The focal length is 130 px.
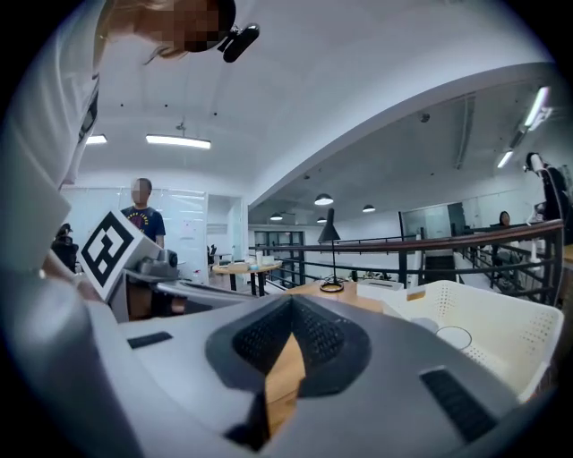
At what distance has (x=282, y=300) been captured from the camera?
94 millimetres

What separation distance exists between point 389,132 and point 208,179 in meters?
4.400

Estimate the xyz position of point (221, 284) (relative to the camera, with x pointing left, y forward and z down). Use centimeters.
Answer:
(185.5, 312.8, 147.6)

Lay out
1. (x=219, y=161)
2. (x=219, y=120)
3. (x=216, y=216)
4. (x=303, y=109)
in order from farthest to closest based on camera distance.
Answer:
(x=216, y=216) → (x=219, y=161) → (x=219, y=120) → (x=303, y=109)

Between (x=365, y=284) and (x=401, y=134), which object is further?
(x=401, y=134)

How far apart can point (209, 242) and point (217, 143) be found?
337.7cm

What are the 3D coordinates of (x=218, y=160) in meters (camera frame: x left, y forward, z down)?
(1.947, 3.083, -1.773)

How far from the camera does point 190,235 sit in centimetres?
259.5

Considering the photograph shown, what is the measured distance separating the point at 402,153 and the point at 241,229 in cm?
477.6

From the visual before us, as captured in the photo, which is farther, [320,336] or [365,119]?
[365,119]

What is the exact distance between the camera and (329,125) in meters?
1.371

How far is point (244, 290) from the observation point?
9.545 ft

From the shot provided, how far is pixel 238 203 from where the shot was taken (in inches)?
141.88

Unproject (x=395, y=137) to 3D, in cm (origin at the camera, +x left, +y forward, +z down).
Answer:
(-235.4, 229.4, -207.7)

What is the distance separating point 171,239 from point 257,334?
3448mm

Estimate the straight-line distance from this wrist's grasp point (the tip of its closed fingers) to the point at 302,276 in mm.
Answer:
1831

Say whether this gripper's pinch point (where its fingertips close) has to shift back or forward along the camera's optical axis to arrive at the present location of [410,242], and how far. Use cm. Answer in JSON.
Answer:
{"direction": "forward", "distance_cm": 71.2}

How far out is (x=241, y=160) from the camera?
3.333 meters

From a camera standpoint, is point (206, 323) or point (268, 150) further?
point (268, 150)

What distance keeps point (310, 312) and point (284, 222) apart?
19.518ft

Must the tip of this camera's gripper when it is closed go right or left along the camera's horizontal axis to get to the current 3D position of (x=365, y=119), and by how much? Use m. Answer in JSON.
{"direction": "right", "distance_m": 0.708}

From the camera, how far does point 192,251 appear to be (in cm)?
255.3

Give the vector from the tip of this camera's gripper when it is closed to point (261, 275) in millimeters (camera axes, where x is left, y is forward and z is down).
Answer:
(401, 1598, 590)

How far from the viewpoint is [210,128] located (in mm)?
2235

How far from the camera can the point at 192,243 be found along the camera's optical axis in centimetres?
259.8

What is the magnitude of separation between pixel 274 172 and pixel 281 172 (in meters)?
0.290

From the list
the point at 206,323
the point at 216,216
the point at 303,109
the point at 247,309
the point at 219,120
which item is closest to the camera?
the point at 206,323
